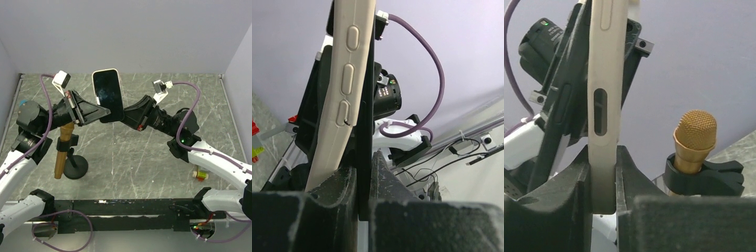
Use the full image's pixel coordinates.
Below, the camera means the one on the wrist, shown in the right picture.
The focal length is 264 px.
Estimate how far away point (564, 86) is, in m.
0.163
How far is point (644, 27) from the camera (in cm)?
65.3
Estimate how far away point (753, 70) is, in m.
0.676
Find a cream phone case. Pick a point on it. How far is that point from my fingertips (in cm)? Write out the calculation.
Where the fingertips would meet: at (606, 150), depth ≈ 14.9 cm
Cream phone case: at (604, 64), depth ≈ 10.1 cm
Ahead = object depth - fingertip depth = 10.1 - 14.9 = -4.8 cm
Right of the fingertips ≈ 0.1 cm
Down from the fingertips ≈ -3.9 cm
Total distance = √(ahead² + right² + down²) = √((-4.8)² + 0.1² + (-3.9)²) = 6.2 cm
